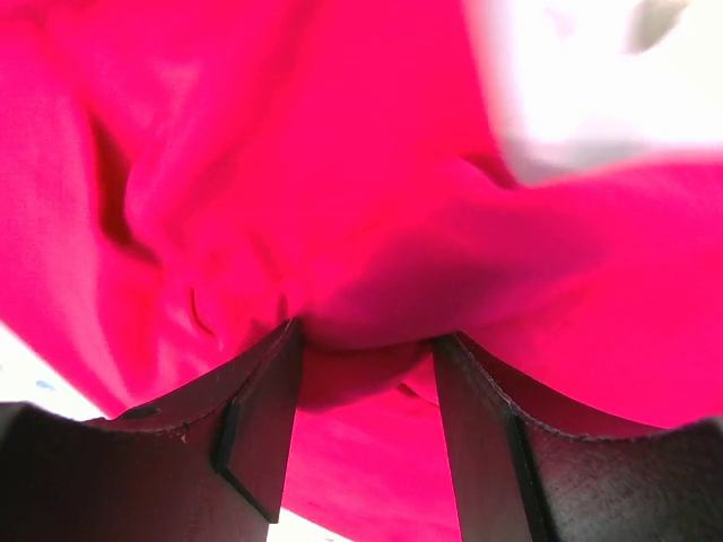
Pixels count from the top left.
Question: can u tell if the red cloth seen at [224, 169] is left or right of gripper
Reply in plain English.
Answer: Left!

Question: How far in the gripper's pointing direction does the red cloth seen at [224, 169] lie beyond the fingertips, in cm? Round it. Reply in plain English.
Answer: 3 centimetres ahead.

